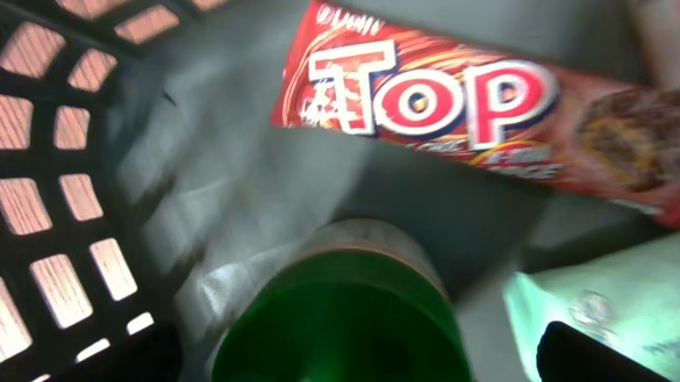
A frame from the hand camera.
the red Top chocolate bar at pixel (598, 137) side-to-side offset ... Right by 3.6 in
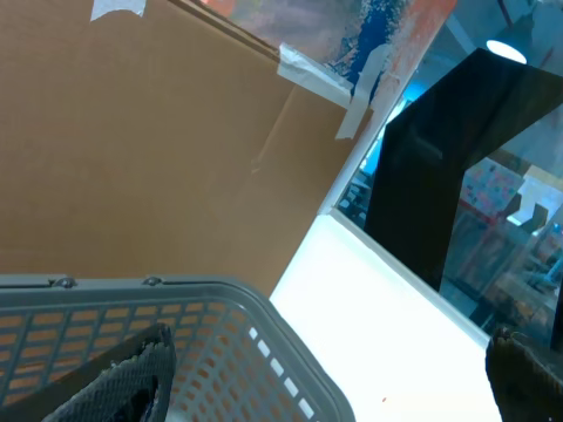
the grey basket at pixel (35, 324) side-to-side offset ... Left by 12.2 in
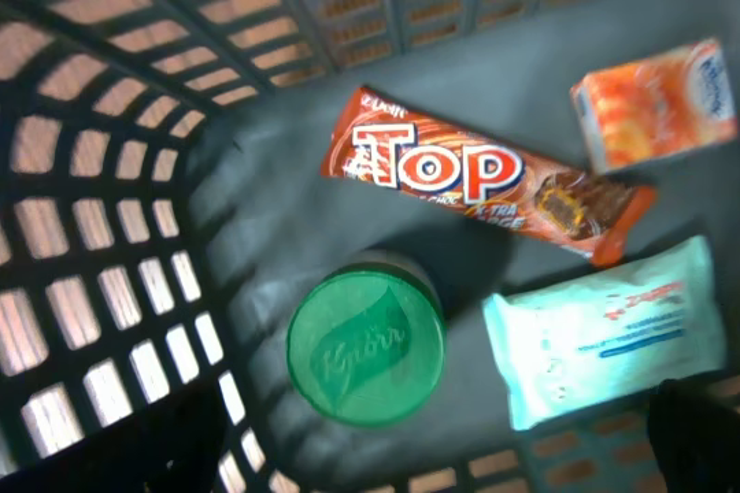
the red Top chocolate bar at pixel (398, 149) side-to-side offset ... Left by 0.7 in
